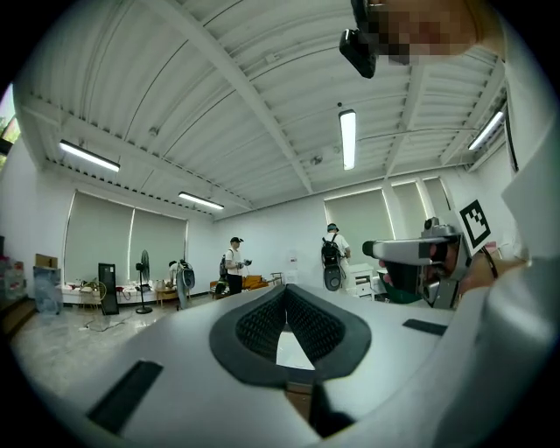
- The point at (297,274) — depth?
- 289.9 centimetres
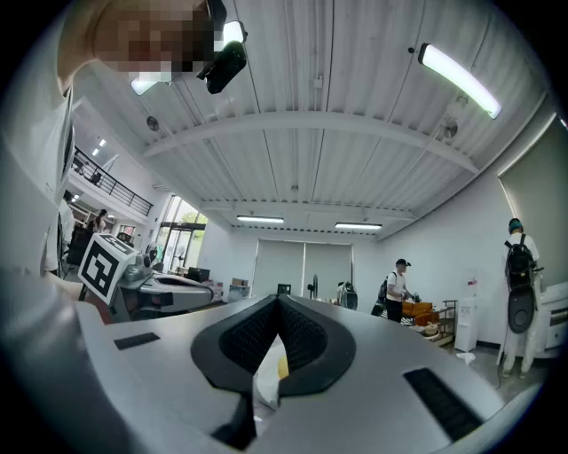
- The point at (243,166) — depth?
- 204.7 centimetres
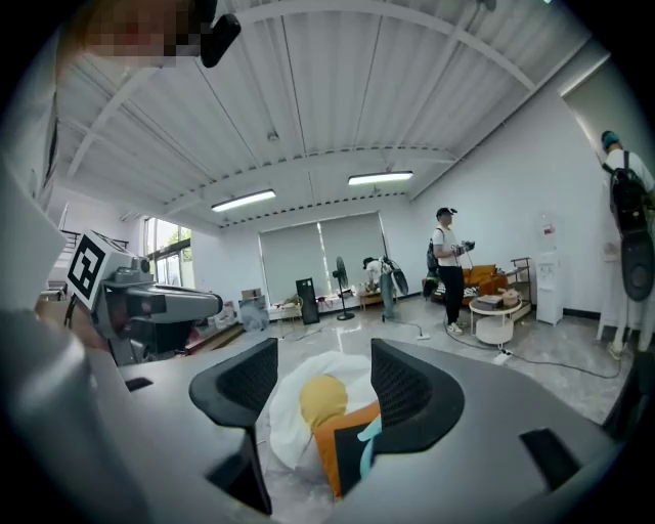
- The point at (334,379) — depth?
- 94.7 centimetres
